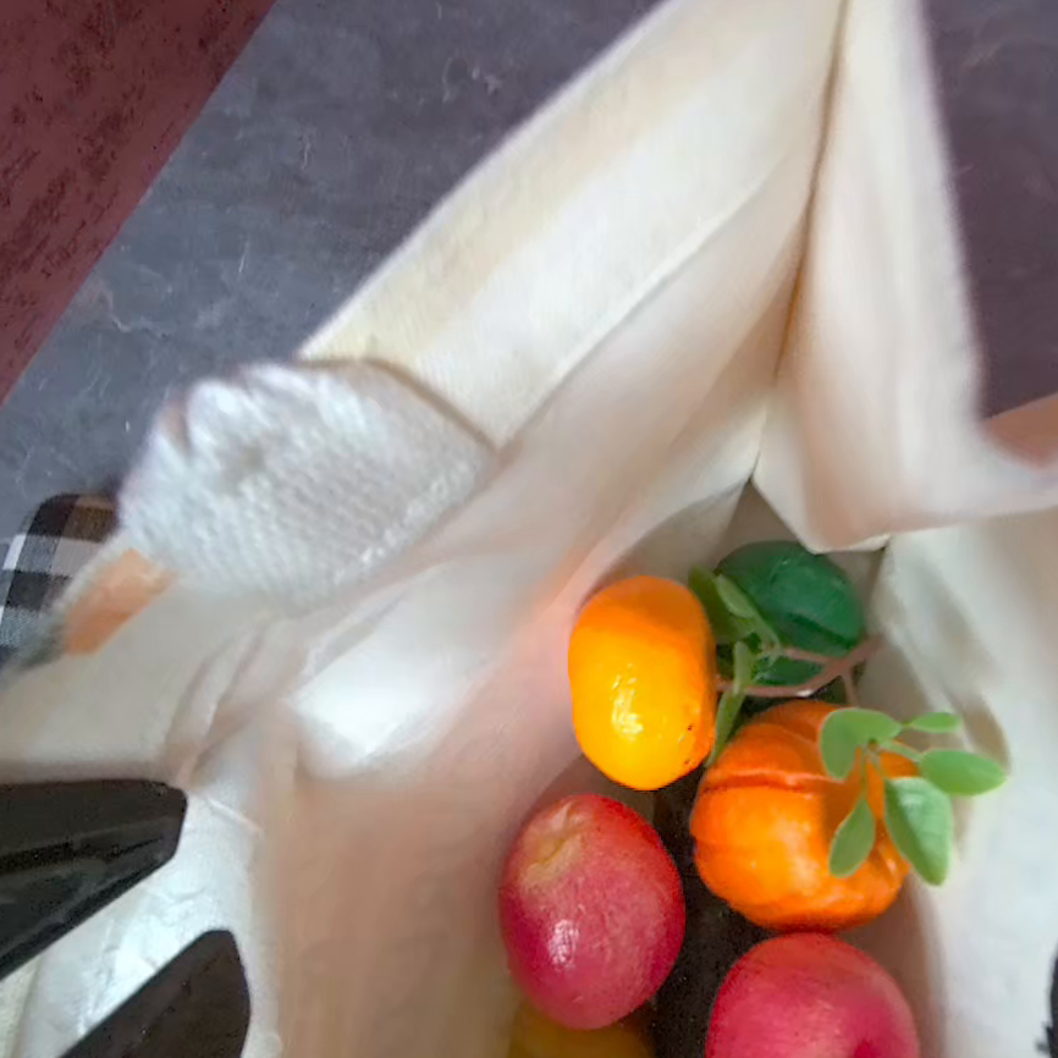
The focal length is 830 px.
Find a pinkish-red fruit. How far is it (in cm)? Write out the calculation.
Location: (588, 875)
Opposite edges: (507, 957), (671, 862)
Apparent span = sqrt((671 - 507)**2 + (957 - 862)**2) = 190 px
Real span ~ 5.6 cm
Distance = focal length * real span / apparent span = 830 * 5.6 / 190 = 24.5 cm
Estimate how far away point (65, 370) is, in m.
0.453
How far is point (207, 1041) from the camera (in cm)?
8.9
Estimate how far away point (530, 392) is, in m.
0.109
